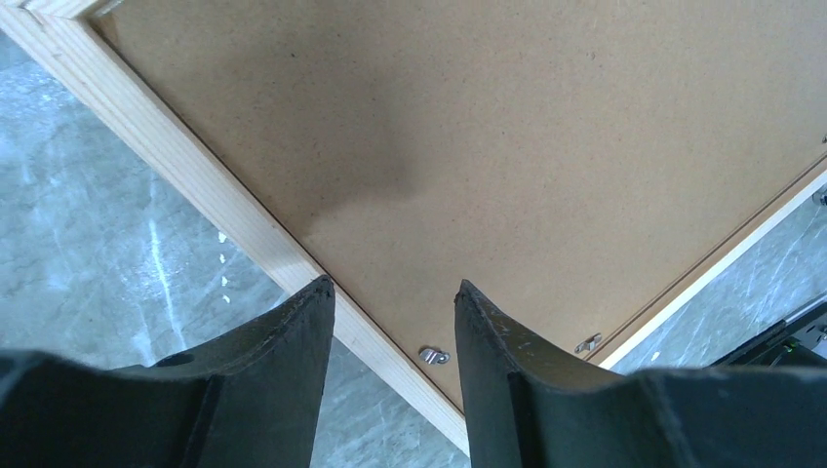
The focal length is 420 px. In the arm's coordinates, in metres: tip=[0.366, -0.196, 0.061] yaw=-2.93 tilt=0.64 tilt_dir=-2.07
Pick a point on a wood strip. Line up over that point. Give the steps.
Wood strip: pixel (61, 43)
Spot straight below the gripper: (355, 239)
Gap right in the picture ≈ -0.081 m
Gap up in the picture ≈ 0.078 m
Picture right, in the arm's axes = (cos(yaw), sin(yaw)) = (cos(-2.93), sin(-2.93)) = (-0.978, -0.210)
Picture up, in the arm's axes = (-sin(yaw), cos(yaw)) = (0.210, -0.978)
Move = gap right × picture right + gap up × picture up = -0.081 × (-0.978, -0.210) + 0.078 × (0.210, -0.978) = (0.096, -0.059) m
New position = tip + move = (0.366, -0.196) + (0.096, -0.059) = (0.462, -0.255) m
Distance to move = √(0.096² + (-0.059)²) = 0.113 m
Lined up before the move (within 0.02 m)? 0.113 ≥ 0.02, so no
